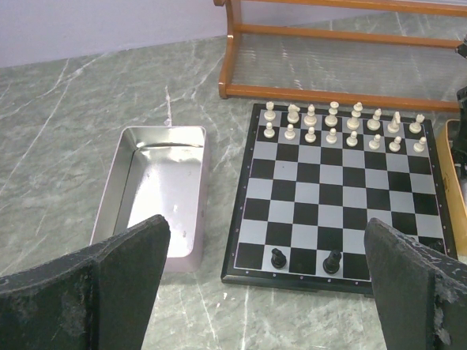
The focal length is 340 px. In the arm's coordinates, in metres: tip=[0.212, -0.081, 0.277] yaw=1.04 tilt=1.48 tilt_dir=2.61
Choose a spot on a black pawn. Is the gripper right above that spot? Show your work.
Black pawn: pixel (333, 262)
Spot straight below the gripper: (263, 336)
Error right in the picture ~ 0.076 m
Error up in the picture ~ 0.074 m
Picture right, in the arm's axes = (cos(yaw), sin(yaw)) = (cos(1.04), sin(1.04)) = (0.506, 0.862)
Picture up, in the arm's axes = (-sin(yaw), cos(yaw)) = (-0.862, 0.506)
Move = error right * picture right + error up * picture up = 0.076 * (0.506, 0.862) + 0.074 * (-0.862, 0.506) = (-0.025, 0.103) m
Target = tip + move = (0.212, -0.081) + (-0.025, 0.103) = (0.187, 0.022) m
Length of the move = sqrt((-0.025)**2 + 0.103**2) = 0.106 m
Lined up (within 0.02 m)? 0.106 >= 0.02, so no
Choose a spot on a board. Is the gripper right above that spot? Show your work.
Board: pixel (318, 186)
Spot straight below the gripper: (263, 336)
Error right in the picture ~ 0.068 m
Error up in the picture ~ 0.186 m
Picture right, in the arm's axes = (cos(yaw), sin(yaw)) = (cos(1.04), sin(1.04)) = (0.506, 0.862)
Picture up, in the arm's axes = (-sin(yaw), cos(yaw)) = (-0.862, 0.506)
Move = error right * picture right + error up * picture up = 0.068 * (0.506, 0.862) + 0.186 * (-0.862, 0.506) = (-0.126, 0.153) m
Target = tip + move = (0.212, -0.081) + (-0.126, 0.153) = (0.086, 0.072) m
Length of the move = sqrt((-0.126)**2 + 0.153**2) = 0.198 m
Lined up (within 0.02 m)? 0.198 >= 0.02, so no
